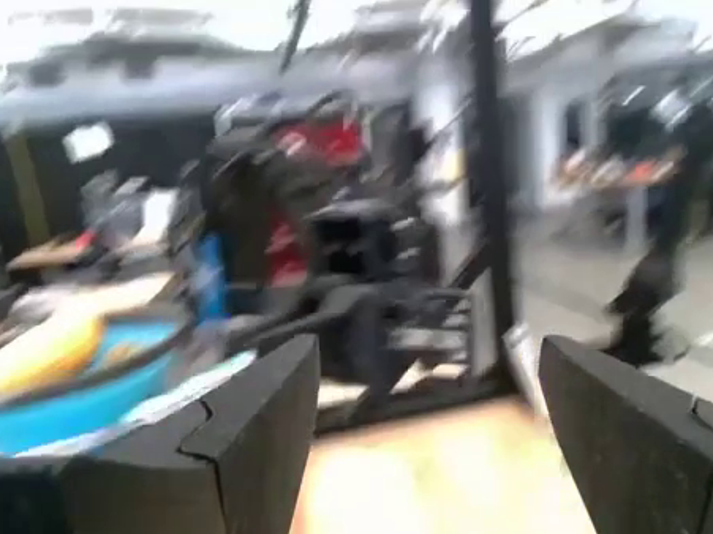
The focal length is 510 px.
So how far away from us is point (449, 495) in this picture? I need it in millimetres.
Roughly 553 millimetres.
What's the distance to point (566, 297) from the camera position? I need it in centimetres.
About 359.7 centimetres.
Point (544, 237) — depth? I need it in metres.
5.075 metres, roughly.
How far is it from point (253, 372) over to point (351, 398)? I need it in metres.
Roughly 0.697 metres in a straight line.
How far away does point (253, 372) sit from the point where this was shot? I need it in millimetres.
That's 85 millimetres.
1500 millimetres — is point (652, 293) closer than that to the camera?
yes
